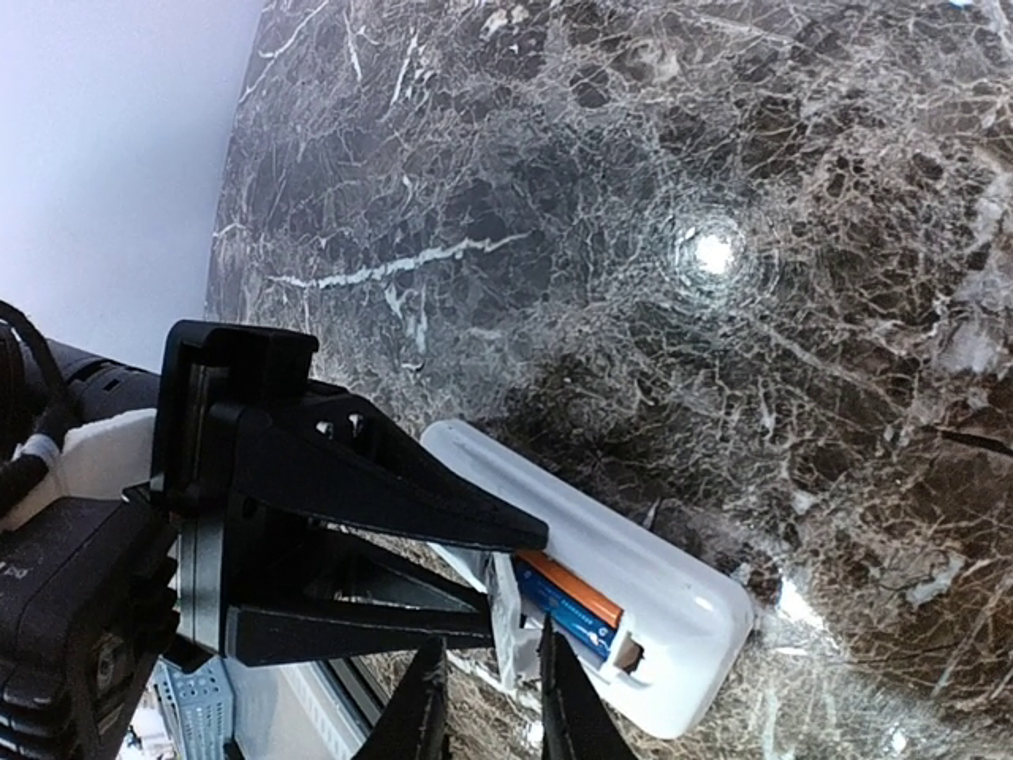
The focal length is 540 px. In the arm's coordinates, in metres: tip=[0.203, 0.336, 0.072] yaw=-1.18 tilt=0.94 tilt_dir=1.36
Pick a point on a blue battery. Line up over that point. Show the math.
Blue battery: at (572, 616)
Going straight down, the gripper lands at: (627, 597)
Gap right in the image ≈ -0.016 m
Gap up in the image ≈ -0.010 m
Image right, in the arm's axes = (cos(yaw), sin(yaw)) = (cos(-1.18), sin(-1.18)) = (0.381, -0.925)
Image up, in the arm's axes = (-sin(yaw), cos(yaw)) = (0.925, 0.381)
Move = gap right * image right + gap up * image up = -0.016 * (0.381, -0.925) + (-0.010) * (0.925, 0.381) = (-0.015, 0.011) m
Target = tip + move = (0.203, 0.336) + (-0.015, 0.011) = (0.188, 0.347) m
Length of the move = sqrt((-0.015)^2 + 0.011^2) = 0.019 m
Lined up before moving (within 0.02 m)? 0.019 < 0.02, so yes
